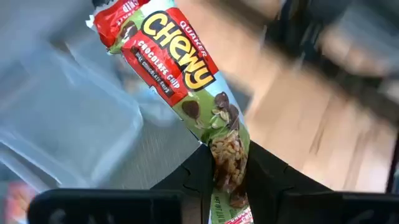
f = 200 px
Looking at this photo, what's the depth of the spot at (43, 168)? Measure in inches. 12 in
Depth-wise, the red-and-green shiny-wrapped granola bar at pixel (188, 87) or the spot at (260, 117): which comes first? the red-and-green shiny-wrapped granola bar at pixel (188, 87)
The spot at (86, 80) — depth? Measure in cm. 37 cm
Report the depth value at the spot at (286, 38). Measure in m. 0.48 m
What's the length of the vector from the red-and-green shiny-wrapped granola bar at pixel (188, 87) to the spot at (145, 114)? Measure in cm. 30 cm
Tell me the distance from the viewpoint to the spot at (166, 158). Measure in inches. 14 in
